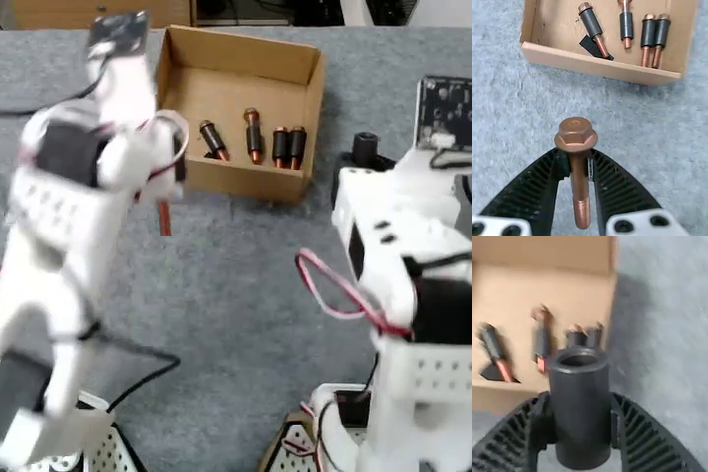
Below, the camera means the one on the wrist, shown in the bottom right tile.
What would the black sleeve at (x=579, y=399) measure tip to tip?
Roughly 1.7 in.
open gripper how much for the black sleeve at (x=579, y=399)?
Roughly 0.8 in.
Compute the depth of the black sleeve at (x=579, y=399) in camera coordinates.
Roughly 4.7 in.
